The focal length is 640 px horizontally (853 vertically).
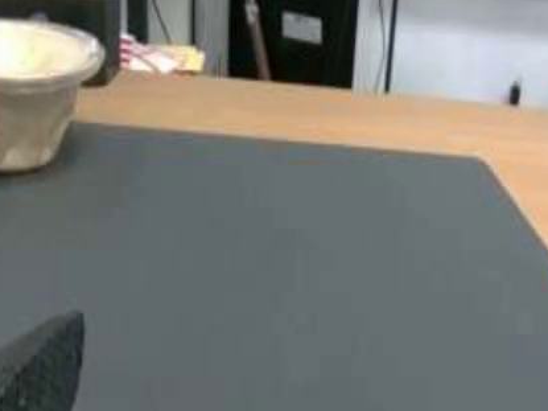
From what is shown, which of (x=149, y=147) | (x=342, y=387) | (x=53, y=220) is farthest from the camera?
(x=149, y=147)

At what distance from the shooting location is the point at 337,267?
0.38 meters

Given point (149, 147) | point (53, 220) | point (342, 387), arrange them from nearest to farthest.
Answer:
1. point (342, 387)
2. point (53, 220)
3. point (149, 147)

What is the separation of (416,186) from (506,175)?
9.4cm

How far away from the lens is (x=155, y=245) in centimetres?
39.4

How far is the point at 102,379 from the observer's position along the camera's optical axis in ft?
0.90

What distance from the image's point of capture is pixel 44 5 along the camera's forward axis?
0.71 meters

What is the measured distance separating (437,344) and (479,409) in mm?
46

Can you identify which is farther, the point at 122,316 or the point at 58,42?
the point at 58,42

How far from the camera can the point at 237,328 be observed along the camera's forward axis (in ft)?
1.04

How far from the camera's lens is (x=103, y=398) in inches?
10.42

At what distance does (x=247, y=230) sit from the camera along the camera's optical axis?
0.42m

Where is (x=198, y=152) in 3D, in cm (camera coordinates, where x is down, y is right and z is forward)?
(-3.2, -6.4, 56.0)

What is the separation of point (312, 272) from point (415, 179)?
186mm

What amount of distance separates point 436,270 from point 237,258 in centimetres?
11.9

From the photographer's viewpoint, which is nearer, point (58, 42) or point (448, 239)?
point (448, 239)

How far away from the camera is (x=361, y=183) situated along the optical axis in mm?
513

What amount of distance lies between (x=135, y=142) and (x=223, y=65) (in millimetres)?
2338

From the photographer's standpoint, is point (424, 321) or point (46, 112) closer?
point (424, 321)

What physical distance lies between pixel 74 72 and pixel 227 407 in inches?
10.33

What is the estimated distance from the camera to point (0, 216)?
42.1cm

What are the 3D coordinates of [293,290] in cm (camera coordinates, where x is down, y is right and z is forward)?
(3.6, 1.1, 35.4)

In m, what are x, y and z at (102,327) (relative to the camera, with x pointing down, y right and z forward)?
(0.045, -0.084, 0.313)
